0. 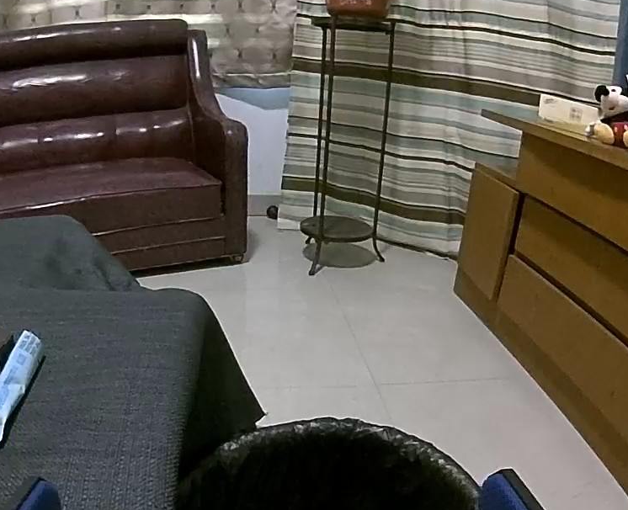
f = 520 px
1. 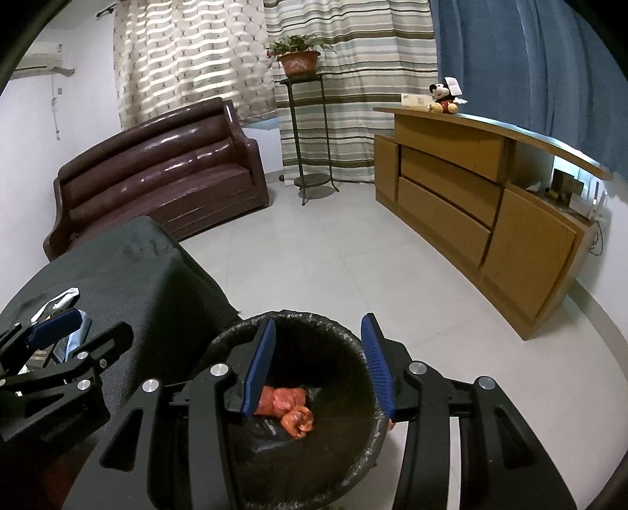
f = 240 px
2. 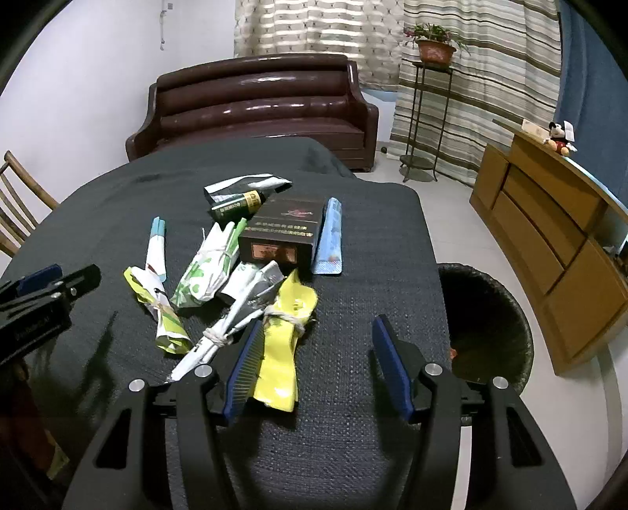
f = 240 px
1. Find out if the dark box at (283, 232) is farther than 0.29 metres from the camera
No.
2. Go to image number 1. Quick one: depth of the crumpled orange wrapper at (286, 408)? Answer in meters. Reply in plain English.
Relative to the camera, the crumpled orange wrapper at (286, 408) sits at a depth of 0.28 metres.
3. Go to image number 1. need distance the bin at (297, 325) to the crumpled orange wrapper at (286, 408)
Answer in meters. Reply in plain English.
The distance separating the bin at (297, 325) and the crumpled orange wrapper at (286, 408) is roughly 0.12 metres.
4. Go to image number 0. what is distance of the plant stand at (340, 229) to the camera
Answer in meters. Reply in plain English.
The plant stand at (340, 229) lies at roughly 1.98 metres from the camera.
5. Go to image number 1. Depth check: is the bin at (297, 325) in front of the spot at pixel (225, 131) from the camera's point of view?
Yes.
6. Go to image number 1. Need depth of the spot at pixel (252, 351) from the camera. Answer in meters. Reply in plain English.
From the lens, the spot at pixel (252, 351) is about 0.08 metres away.
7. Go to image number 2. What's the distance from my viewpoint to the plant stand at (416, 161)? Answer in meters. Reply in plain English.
The range from the camera to the plant stand at (416, 161) is 1.62 metres.
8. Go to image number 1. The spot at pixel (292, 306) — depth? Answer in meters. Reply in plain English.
Seen from the camera, the spot at pixel (292, 306) lies at a depth of 0.97 metres.
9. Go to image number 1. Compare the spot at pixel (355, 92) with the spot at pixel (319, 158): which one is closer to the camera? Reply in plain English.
Out of the spot at pixel (355, 92) and the spot at pixel (319, 158), closest to the camera is the spot at pixel (355, 92).
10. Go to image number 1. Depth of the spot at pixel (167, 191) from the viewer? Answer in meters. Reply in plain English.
Looking through the camera, the spot at pixel (167, 191) is about 1.48 metres away.
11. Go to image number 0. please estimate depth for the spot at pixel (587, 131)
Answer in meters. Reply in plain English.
Measured from the camera, the spot at pixel (587, 131) is 1.20 metres away.
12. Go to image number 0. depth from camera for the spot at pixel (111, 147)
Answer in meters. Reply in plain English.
The range from the camera to the spot at pixel (111, 147) is 1.95 metres.
